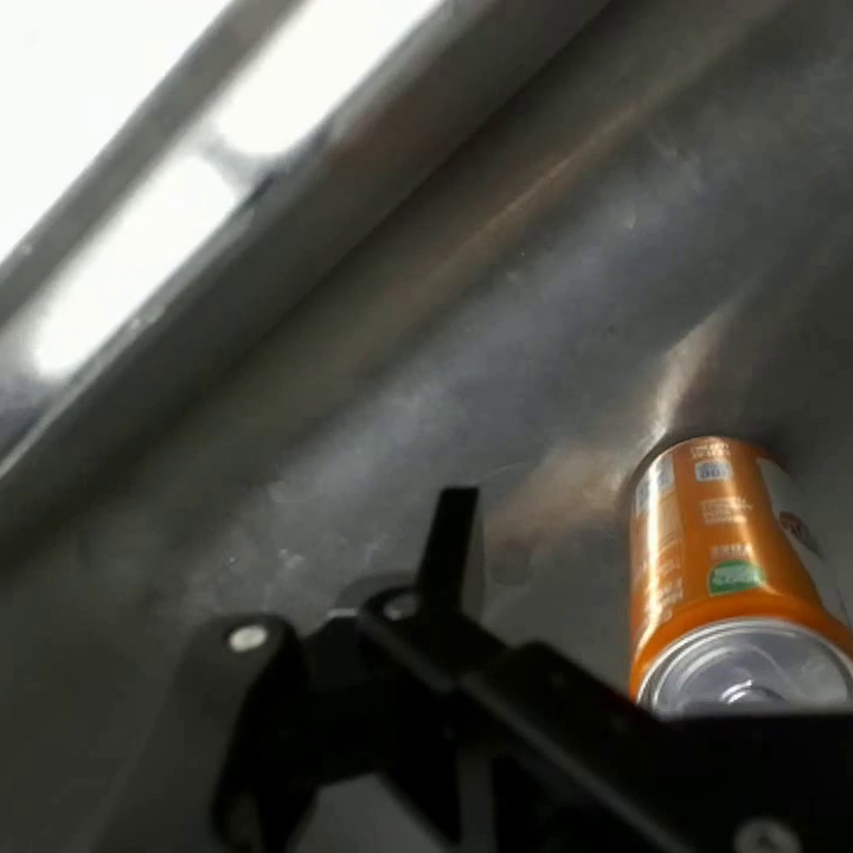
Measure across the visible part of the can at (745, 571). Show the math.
Physical size: about 4.9 cm
Opposite edges: (632, 580), (825, 566)
Apparent size = sqrt((825 - 632)^2 + (580 - 566)^2) = 194 px
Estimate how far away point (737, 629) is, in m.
0.193
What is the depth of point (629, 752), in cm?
8.2
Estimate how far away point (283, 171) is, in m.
0.141
